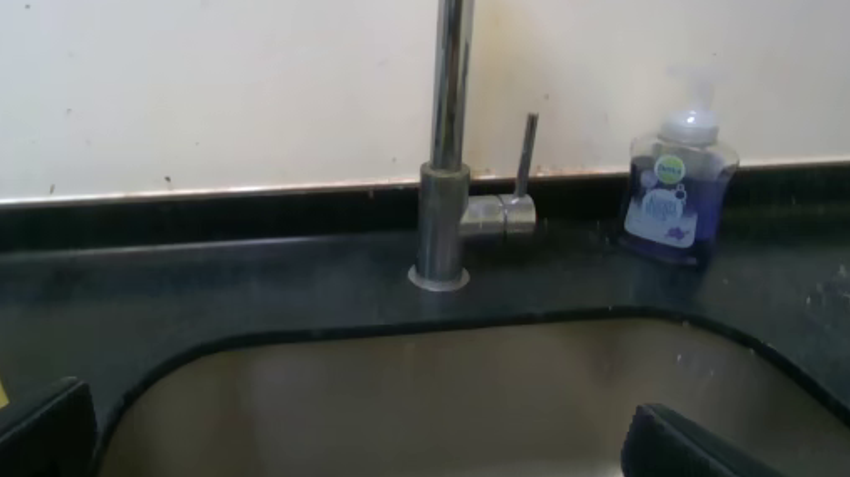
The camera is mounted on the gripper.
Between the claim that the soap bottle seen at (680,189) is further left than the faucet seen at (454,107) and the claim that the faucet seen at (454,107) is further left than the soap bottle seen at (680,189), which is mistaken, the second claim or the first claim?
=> The first claim.
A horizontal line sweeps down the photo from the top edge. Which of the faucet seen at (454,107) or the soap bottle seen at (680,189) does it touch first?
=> The faucet.
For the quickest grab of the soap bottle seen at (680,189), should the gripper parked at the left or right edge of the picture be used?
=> Right.
